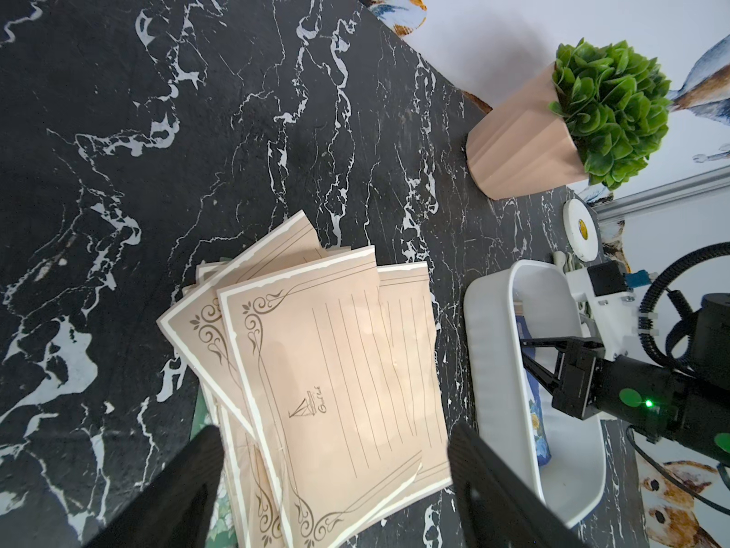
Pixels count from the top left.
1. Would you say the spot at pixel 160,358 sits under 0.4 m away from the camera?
yes
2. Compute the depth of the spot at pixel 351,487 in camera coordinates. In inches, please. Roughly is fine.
About 9 in.
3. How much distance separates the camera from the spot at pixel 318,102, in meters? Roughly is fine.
Approximately 0.29 m.
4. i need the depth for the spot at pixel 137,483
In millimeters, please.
About 163 mm from the camera.
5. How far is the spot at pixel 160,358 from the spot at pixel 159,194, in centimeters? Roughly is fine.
Just about 10 cm.
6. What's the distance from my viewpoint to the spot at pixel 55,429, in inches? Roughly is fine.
Approximately 6 in.
